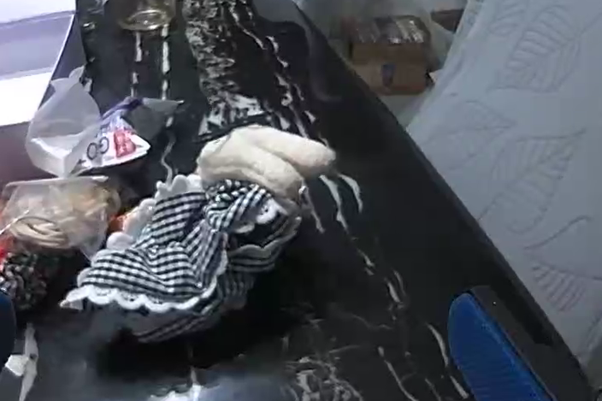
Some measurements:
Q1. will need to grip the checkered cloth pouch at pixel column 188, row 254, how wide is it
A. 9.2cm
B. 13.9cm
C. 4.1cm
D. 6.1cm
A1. A

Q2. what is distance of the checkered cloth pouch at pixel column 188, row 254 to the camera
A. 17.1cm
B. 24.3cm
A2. B

